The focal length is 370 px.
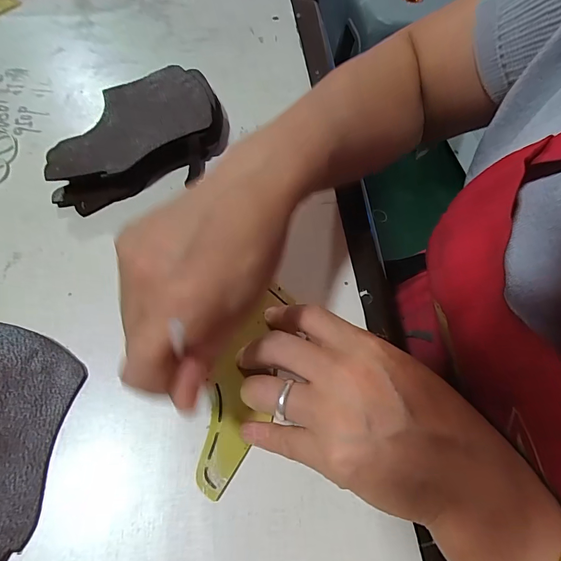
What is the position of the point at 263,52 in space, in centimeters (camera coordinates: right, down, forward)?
(-1.9, -25.9, 42.0)

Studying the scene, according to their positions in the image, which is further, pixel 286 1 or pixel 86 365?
pixel 286 1

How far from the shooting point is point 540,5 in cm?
20.0

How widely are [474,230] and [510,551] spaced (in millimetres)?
144

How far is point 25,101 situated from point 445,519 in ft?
1.56

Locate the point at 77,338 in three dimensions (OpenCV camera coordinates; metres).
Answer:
(-0.138, 0.039, 0.253)

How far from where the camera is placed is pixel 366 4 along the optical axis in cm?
109.2

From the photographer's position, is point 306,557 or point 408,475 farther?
point 306,557

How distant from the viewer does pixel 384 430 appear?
6.84 inches

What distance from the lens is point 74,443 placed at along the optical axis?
0.731ft

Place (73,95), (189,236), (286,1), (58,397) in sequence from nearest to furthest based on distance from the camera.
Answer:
(189,236), (58,397), (73,95), (286,1)

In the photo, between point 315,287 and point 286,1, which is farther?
point 286,1

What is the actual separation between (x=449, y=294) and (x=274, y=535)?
6.51 inches

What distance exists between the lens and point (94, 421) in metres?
0.23

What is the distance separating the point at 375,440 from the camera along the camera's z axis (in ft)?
0.56

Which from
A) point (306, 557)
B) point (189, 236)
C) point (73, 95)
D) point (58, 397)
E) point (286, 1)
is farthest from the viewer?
point (286, 1)

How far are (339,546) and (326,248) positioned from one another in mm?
198

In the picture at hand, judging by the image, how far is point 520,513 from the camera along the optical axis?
0.16 m

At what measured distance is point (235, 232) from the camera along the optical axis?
172mm

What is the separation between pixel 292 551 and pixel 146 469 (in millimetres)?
94

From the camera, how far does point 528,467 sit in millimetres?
170

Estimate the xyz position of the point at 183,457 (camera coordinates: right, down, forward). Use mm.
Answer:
(-58, 105, 221)

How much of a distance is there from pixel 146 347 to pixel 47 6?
0.52 meters
